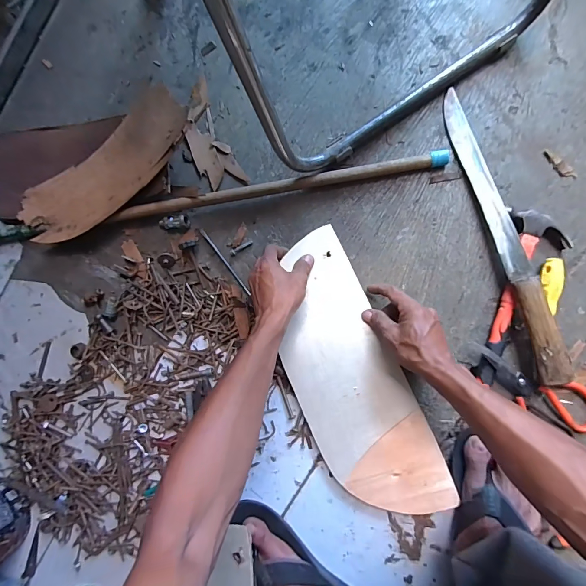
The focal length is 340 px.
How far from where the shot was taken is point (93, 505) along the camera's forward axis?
55.1 centimetres

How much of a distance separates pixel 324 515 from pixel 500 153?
1.955ft

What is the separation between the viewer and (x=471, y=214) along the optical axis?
50.2cm

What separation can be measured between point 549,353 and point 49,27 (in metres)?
0.933

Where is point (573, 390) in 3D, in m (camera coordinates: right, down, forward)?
(0.396, 0.138, 0.487)

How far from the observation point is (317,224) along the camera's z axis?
0.536m

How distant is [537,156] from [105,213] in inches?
25.48

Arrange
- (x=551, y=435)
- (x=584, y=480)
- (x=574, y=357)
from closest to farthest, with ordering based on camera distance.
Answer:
(x=584, y=480)
(x=551, y=435)
(x=574, y=357)

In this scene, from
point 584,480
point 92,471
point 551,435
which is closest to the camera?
point 584,480

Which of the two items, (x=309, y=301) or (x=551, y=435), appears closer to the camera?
(x=551, y=435)

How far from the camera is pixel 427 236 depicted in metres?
0.513

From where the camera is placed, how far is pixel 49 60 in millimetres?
601

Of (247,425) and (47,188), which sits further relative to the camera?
(47,188)

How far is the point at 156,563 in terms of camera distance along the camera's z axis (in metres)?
0.265

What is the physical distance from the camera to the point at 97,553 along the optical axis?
557 millimetres

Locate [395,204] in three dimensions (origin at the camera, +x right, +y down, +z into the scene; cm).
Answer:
(15.5, -13.3, 52.0)

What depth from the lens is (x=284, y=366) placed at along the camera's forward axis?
51.8 cm

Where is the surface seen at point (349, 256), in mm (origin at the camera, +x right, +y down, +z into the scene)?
(88, -56, 530)

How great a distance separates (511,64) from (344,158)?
271 mm

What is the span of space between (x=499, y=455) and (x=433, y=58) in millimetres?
541

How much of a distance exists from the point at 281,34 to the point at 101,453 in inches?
28.61

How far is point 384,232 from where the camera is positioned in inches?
20.58

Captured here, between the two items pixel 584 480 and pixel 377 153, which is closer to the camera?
pixel 584 480
